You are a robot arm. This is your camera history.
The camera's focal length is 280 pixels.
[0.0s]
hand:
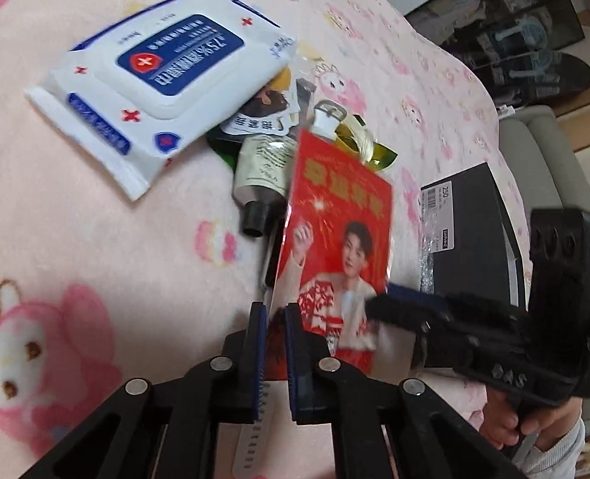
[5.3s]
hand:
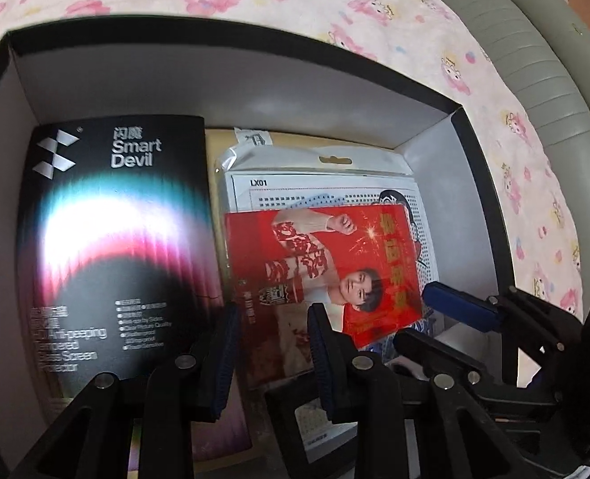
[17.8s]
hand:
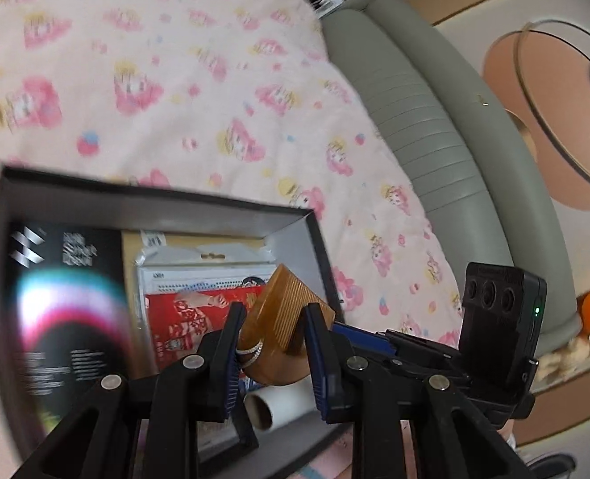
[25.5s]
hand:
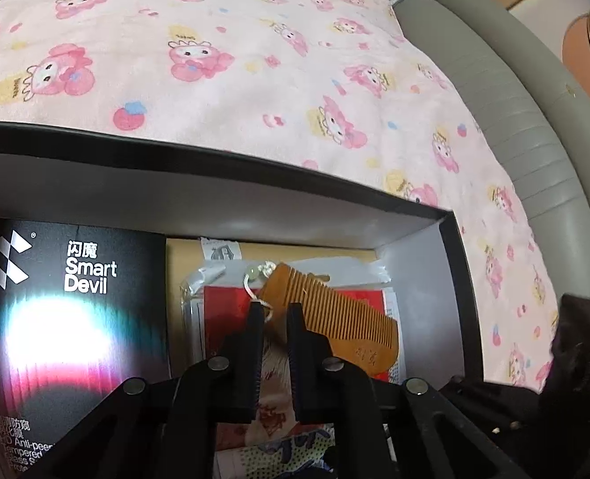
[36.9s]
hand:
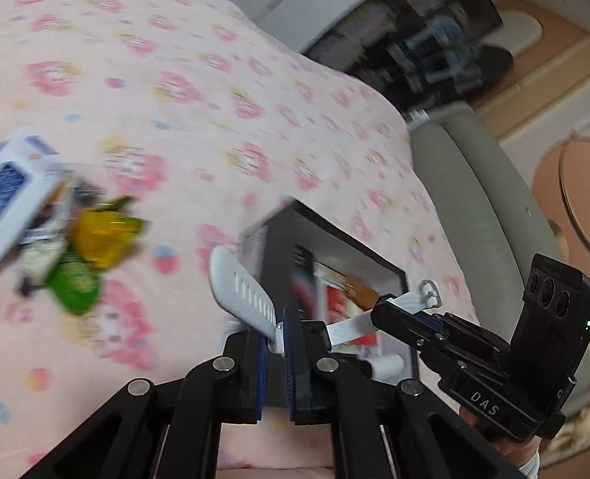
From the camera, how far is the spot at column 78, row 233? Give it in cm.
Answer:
20.4 centimeters.
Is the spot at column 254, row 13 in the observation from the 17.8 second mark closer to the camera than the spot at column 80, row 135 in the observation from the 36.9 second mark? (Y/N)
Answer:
N.
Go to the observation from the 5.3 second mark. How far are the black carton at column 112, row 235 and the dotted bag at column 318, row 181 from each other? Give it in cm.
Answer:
12.3 centimeters.
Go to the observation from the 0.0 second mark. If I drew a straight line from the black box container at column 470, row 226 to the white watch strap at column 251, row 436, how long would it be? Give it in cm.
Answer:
28.8 centimeters.
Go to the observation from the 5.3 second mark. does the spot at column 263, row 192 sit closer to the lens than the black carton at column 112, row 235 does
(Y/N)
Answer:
N.
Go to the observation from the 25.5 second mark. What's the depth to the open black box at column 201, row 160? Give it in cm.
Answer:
8.9 centimeters.
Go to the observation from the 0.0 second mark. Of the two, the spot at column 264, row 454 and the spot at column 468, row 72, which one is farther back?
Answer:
The spot at column 468, row 72.
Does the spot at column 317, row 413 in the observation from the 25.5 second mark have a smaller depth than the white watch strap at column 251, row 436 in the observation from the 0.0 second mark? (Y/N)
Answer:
Y.
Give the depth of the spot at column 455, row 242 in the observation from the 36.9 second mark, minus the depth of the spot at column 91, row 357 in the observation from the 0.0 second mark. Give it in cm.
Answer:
88.1 centimeters.
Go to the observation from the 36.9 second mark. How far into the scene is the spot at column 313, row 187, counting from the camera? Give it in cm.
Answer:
58.0 centimeters.
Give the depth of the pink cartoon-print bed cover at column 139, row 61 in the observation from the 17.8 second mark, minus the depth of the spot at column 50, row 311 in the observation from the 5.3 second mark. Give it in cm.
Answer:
21.8 centimeters.
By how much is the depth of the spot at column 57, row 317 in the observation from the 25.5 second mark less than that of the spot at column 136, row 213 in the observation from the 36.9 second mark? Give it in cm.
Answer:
19.2 centimeters.
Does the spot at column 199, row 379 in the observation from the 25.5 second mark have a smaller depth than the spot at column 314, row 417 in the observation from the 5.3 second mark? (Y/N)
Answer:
Y.
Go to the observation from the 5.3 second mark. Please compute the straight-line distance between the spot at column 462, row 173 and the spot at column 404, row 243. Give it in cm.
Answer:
8.3 centimeters.
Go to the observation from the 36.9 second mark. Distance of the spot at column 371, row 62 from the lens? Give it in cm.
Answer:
168.5 centimeters.
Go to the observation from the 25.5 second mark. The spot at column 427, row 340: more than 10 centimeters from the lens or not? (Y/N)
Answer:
Y.
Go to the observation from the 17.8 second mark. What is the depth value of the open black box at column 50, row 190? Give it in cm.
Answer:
12.1 centimeters.
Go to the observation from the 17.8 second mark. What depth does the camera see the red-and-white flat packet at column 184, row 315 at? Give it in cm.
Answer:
21.9 centimeters.
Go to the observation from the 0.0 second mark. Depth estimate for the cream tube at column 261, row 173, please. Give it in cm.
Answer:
14.4 centimeters.
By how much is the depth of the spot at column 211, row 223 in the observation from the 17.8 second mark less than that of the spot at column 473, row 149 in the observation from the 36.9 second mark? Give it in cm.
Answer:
86.5 centimeters.
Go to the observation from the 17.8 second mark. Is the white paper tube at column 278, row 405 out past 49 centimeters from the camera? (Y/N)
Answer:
N.
